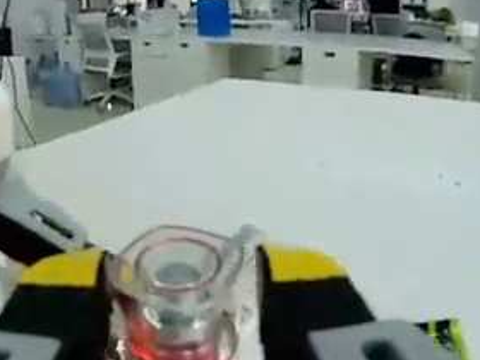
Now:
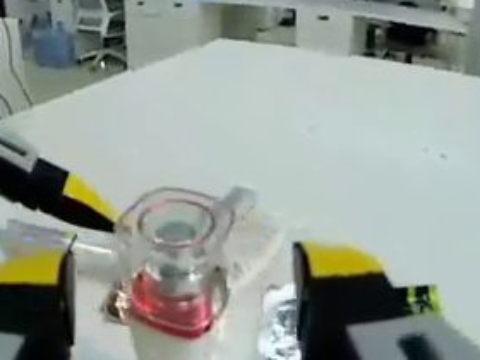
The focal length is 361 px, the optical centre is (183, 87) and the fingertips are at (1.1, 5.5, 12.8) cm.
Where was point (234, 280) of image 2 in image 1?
[242, 323]
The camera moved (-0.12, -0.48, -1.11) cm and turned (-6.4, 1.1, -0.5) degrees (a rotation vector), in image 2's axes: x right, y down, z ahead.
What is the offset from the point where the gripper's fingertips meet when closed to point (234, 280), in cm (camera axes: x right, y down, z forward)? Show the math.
Match in image 1: (242, 323)
Lens distortion: too large to triangulate
Depth ≈ 24.5 cm
Right of the camera ≈ 3.8 cm
Down from the camera ≈ 14.7 cm
From the fingertips = (right, down, depth) - fingertips = (3.8, 14.7, 24.5) - (1.1, 5.5, 12.8) = (2.7, 9.2, 11.7) cm
Between the fingers? no
